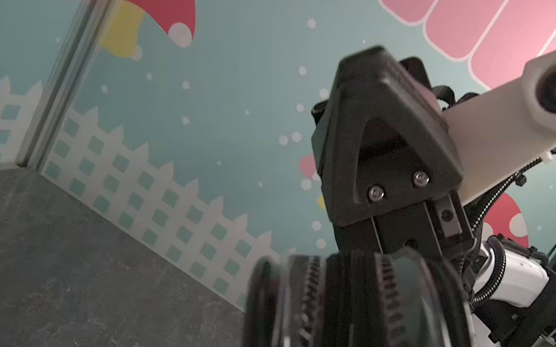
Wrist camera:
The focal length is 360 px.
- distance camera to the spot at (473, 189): 7in
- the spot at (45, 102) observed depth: 34in
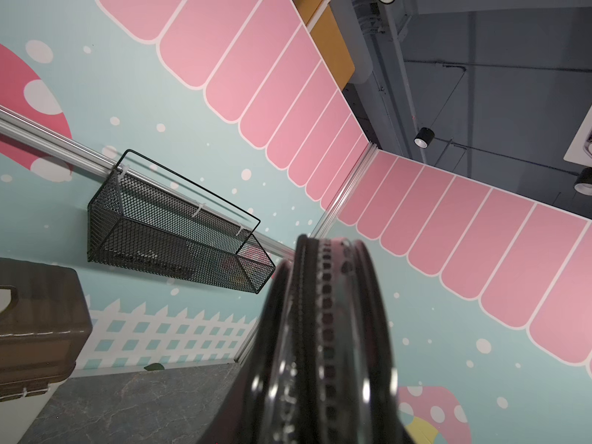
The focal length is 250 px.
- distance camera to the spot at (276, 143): 28in
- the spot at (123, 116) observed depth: 18in
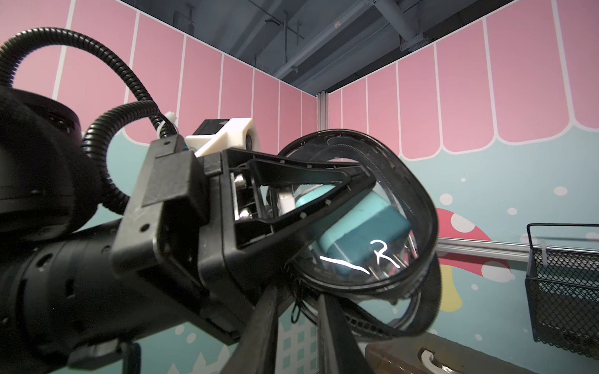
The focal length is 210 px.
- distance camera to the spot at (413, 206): 4in
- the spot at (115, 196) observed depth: 4in
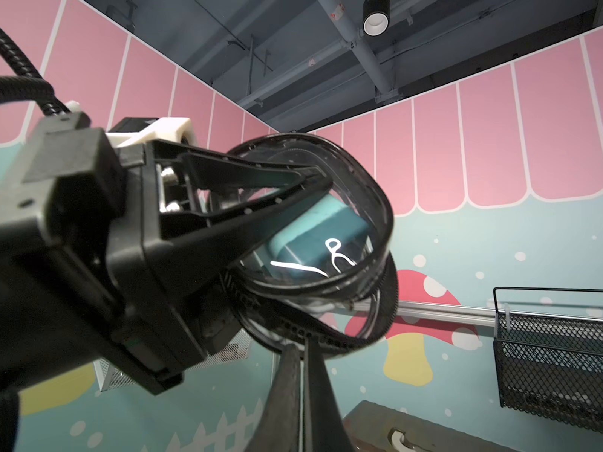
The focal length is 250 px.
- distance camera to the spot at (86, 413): 17in
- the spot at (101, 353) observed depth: 3in
